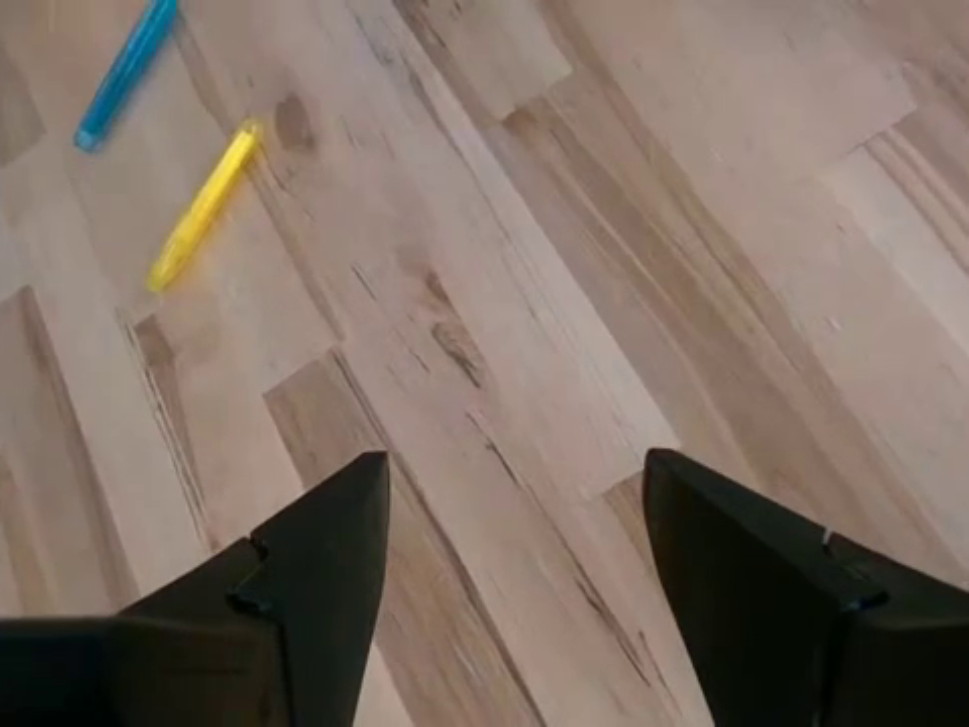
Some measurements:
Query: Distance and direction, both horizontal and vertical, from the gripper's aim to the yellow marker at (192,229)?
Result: 13.0 centimetres to the left; 1.0 centimetres up.
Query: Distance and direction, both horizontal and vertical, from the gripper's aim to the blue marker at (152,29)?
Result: 16.2 centimetres to the left; 9.7 centimetres up.
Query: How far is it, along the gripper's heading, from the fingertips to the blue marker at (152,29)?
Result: 25.6 centimetres.
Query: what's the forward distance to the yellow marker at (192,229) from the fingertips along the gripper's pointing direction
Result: 19.4 centimetres.
